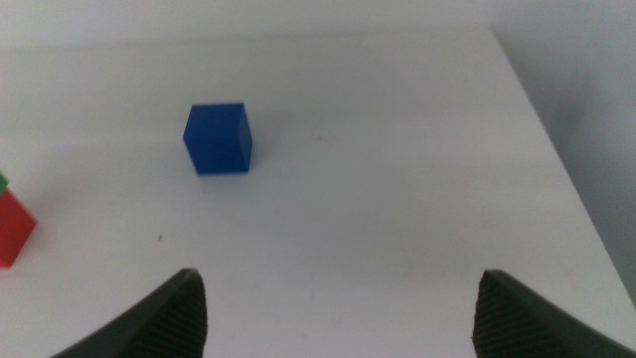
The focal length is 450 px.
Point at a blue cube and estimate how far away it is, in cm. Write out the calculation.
Location: (217, 135)
Edge pixels: (216, 105), (219, 173)
Span in the image = √((219 - 216)² + (173 - 105)²) = 68 px
Actual span ≈ 6.5 cm
Distance from the camera = focal length · actual span / span in the image = 450 · 6.5 / 68 = 43.0 cm
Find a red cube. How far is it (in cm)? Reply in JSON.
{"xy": [18, 222], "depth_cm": 37.2}
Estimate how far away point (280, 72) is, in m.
0.54
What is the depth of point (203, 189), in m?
0.42
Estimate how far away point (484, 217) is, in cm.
38.0
